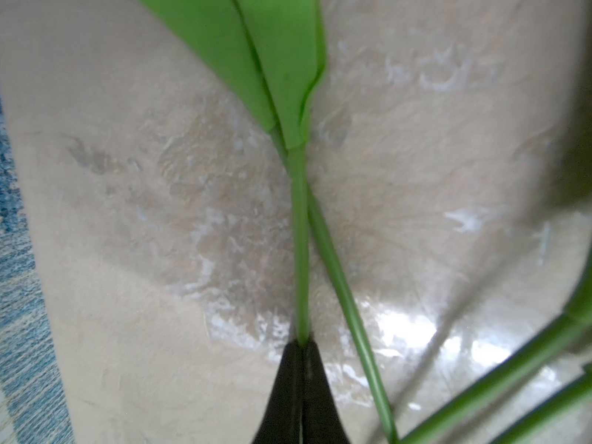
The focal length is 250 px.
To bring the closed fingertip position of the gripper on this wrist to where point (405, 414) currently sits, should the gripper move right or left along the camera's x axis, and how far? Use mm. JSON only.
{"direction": "right", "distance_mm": 42}

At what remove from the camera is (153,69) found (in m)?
0.08

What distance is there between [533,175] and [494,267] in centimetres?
2.6

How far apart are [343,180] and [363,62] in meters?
0.03

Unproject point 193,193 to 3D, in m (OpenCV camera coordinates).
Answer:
(-0.036, -0.009, 0.087)

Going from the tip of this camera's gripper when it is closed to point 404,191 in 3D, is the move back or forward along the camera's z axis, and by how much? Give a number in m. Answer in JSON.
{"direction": "back", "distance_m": 0.024}

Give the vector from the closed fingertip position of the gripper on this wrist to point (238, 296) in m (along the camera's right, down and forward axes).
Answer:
(-0.023, -0.021, 0.001)

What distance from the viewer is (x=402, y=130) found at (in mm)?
67

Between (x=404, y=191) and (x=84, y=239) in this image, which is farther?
(x=84, y=239)

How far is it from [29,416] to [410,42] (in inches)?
13.55

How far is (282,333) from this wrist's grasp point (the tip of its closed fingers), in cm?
1.0

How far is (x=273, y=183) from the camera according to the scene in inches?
3.13

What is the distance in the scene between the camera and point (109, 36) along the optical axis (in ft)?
0.25

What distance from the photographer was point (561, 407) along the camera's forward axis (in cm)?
7.9

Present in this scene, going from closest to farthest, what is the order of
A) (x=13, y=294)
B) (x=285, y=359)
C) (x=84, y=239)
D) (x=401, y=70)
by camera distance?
(x=401, y=70)
(x=285, y=359)
(x=84, y=239)
(x=13, y=294)

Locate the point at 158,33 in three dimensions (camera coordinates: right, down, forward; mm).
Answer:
(-41, -52, 73)

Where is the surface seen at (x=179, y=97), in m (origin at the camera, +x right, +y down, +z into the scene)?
(-0.036, -0.036, 0.077)

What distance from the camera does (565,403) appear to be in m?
0.08

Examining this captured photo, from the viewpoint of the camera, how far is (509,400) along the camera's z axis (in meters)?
0.09

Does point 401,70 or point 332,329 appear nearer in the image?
point 401,70

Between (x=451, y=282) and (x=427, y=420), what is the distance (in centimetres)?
5.6

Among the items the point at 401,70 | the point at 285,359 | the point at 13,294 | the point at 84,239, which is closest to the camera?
the point at 401,70

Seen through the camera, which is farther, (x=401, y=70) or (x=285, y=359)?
(x=285, y=359)

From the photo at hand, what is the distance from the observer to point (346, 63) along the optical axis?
2.54 inches

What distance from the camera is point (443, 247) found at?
7.4 cm

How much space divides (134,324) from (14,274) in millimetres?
133

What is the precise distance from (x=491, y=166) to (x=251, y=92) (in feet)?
0.22
